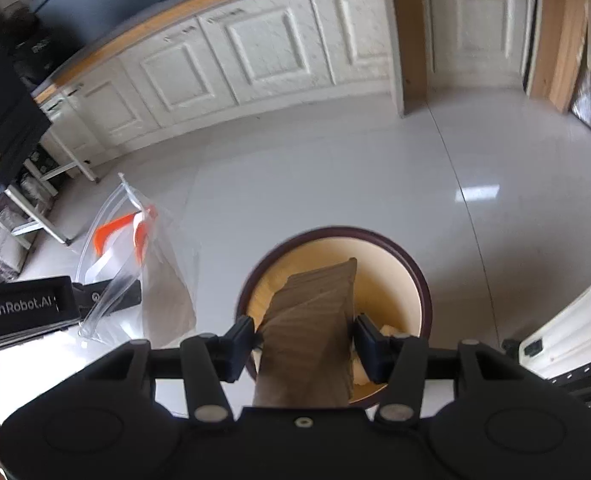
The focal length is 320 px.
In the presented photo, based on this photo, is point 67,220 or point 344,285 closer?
point 344,285

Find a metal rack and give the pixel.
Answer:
(23,204)

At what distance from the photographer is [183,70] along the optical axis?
0.92 meters

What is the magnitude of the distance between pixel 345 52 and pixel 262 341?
38.67 inches

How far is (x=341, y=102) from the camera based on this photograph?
1004 millimetres

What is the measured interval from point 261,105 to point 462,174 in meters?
0.72

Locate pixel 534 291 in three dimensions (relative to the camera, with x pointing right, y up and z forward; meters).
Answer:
(0.491, -0.105, 0.511)

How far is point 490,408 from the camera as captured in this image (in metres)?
0.05

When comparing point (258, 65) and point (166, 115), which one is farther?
point (166, 115)

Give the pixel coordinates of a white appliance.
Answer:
(575, 332)

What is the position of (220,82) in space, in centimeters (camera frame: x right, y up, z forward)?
(-26.2, 53.9, 97.2)

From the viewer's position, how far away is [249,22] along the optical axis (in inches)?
30.69

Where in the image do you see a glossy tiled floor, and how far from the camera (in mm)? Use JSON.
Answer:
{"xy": [490, 187], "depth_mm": 672}

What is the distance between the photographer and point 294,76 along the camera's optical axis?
0.95 m

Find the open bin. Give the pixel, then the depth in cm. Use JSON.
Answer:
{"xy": [422, 289], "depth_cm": 34.2}

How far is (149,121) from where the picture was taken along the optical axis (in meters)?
1.11

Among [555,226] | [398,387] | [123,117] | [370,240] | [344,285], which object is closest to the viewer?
[398,387]

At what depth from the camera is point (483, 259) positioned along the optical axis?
587 mm

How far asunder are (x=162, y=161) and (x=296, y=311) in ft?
3.81

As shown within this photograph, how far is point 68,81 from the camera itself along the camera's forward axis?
0.88 meters

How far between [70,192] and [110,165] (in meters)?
0.29
